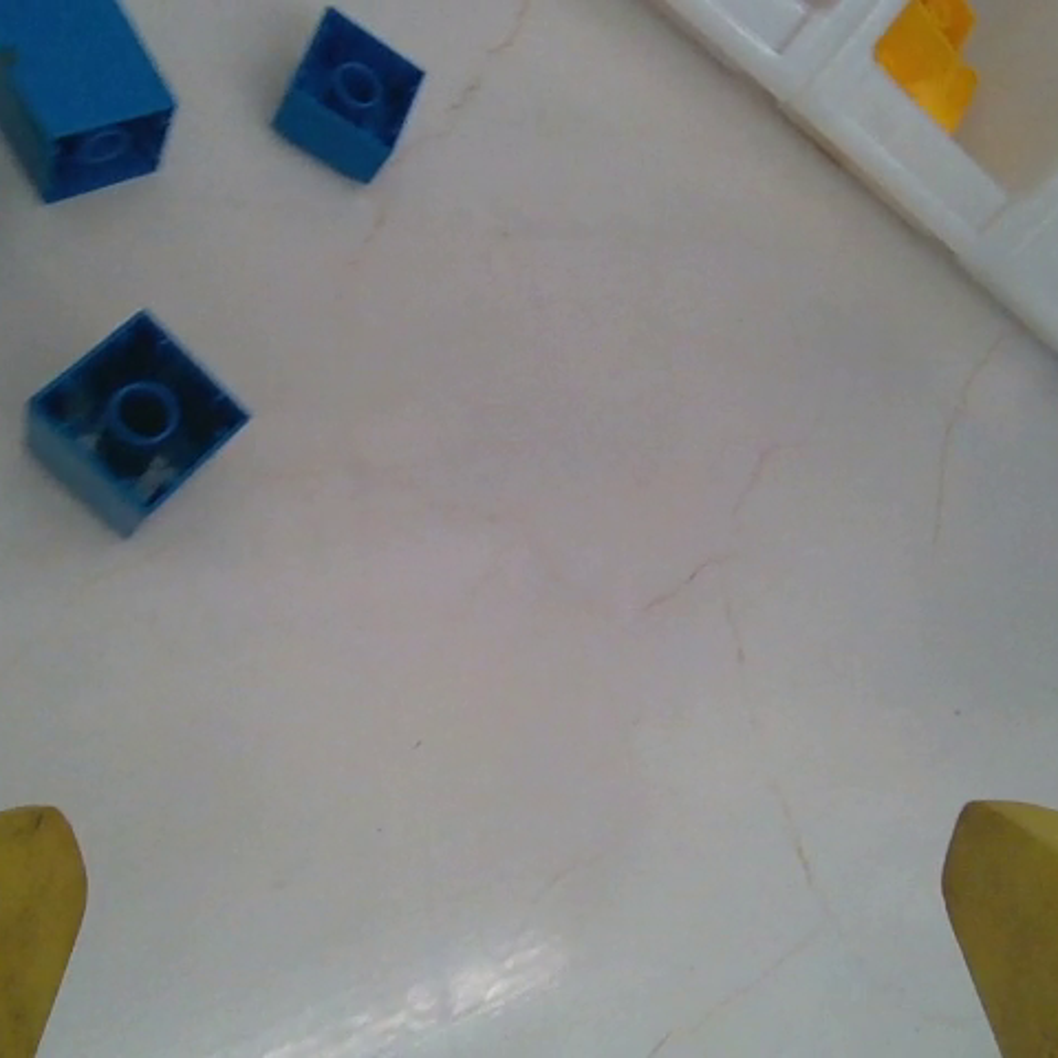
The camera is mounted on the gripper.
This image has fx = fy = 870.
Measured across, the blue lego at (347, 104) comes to 1.2in.
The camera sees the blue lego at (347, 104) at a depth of 9.3in.
